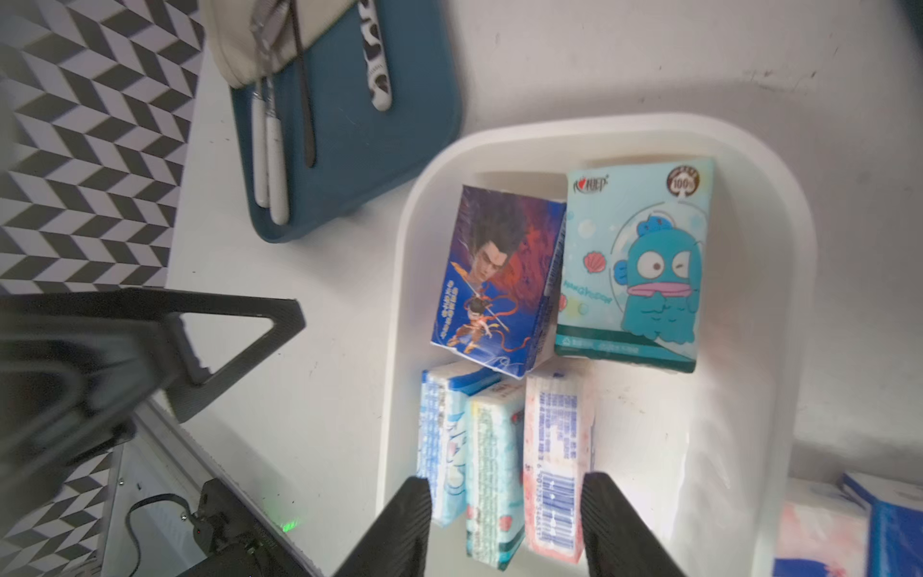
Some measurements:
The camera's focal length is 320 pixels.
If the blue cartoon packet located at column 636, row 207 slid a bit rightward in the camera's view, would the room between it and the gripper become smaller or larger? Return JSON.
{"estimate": "larger"}
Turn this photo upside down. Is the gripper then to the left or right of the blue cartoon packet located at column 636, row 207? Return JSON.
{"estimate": "right"}
